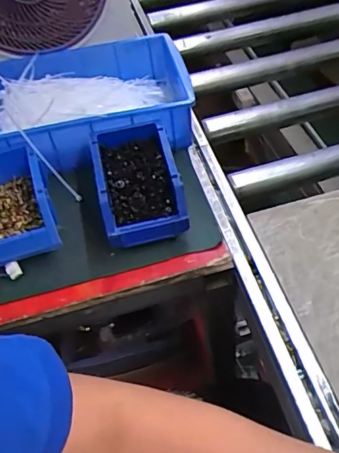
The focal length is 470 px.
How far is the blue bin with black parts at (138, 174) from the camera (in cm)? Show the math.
Edges: (127, 127), (150, 242)
Physical span ~ 15.3 cm
Span in the image = sqrt((150 - 127)**2 + (242 - 127)**2) = 117 px
Distance from the camera = focal length * physical span / span in the image = 470 * 15.3 / 117 = 61.5 cm
